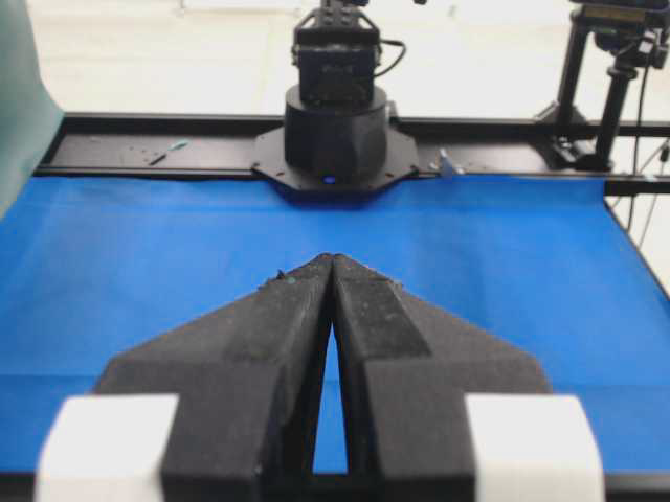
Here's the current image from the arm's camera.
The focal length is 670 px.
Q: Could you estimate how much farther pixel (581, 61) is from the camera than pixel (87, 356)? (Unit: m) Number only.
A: 0.310
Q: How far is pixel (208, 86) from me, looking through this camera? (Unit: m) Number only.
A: 2.405
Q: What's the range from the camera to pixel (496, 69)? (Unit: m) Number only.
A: 2.535
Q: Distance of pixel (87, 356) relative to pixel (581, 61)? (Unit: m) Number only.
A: 0.690
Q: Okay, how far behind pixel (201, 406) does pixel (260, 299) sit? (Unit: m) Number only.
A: 0.035
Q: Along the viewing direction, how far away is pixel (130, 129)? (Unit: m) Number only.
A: 0.912
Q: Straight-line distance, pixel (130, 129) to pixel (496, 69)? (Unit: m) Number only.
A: 1.938
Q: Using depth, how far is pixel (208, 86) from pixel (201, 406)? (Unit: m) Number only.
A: 2.426
